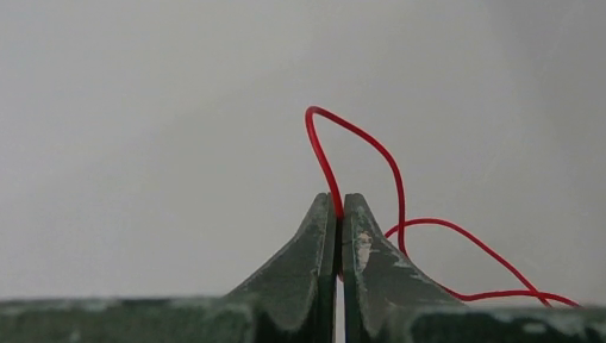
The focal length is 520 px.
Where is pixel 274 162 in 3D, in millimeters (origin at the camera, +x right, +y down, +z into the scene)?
(-31, -11, 598)

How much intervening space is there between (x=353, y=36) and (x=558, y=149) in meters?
0.307

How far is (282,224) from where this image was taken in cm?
60.5

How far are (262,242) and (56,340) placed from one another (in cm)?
57.5

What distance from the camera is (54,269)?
0.576m

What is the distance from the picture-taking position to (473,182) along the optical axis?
2.065ft

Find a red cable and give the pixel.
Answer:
[400, 192]

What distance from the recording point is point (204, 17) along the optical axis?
573 mm

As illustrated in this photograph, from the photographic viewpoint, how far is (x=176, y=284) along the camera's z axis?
596 mm

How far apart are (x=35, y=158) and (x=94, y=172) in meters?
0.060

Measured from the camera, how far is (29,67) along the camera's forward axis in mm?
554

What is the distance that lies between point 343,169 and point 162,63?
23.6 cm

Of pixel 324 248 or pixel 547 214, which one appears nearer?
pixel 324 248

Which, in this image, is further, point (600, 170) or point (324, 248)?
point (600, 170)

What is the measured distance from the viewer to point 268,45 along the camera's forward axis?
58.5cm

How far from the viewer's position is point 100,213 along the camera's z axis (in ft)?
1.896

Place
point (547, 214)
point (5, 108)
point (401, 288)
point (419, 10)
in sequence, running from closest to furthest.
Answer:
point (401, 288), point (5, 108), point (419, 10), point (547, 214)

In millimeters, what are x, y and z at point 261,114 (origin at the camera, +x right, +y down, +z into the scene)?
(-46, -65, 591)
